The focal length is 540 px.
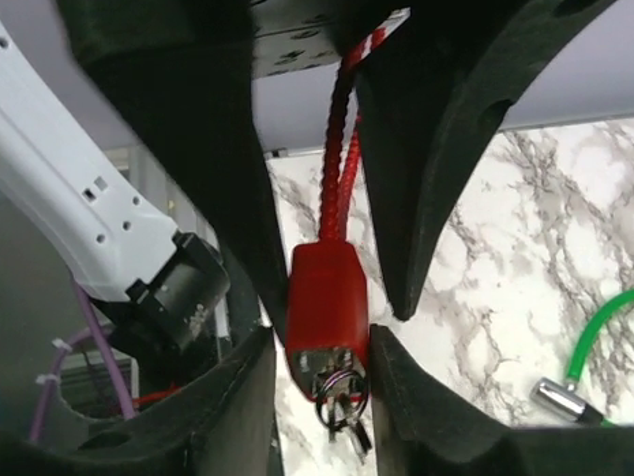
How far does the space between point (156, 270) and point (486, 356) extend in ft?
0.993

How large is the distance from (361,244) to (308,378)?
44.6 cm

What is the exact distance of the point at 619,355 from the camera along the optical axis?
482mm

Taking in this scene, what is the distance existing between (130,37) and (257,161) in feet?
0.132

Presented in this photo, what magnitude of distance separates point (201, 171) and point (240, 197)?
1.2 cm

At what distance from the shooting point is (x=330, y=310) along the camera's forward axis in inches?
4.83

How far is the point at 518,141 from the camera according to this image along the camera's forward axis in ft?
2.188

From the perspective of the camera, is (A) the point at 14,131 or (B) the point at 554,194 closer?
(A) the point at 14,131

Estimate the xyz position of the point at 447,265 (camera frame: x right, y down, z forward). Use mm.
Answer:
(136, 28, 549)

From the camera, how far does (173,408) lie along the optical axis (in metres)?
0.088

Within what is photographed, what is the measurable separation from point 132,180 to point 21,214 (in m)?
0.121

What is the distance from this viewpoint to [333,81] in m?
0.633

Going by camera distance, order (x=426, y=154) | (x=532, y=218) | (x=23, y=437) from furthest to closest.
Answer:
1. (x=532, y=218)
2. (x=23, y=437)
3. (x=426, y=154)

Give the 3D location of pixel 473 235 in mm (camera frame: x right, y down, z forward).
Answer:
(170, -3, 573)

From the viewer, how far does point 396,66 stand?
0.123m

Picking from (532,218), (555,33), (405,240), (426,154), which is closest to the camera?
(555,33)

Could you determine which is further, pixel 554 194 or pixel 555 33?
pixel 554 194

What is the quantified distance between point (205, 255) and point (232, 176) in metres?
0.297

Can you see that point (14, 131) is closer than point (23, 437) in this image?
Yes

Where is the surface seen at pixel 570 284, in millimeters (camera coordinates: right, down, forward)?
(259, 47, 532)

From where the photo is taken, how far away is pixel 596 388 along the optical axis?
1.516ft

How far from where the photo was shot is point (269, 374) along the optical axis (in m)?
0.116

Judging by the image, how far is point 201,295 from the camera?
388 millimetres
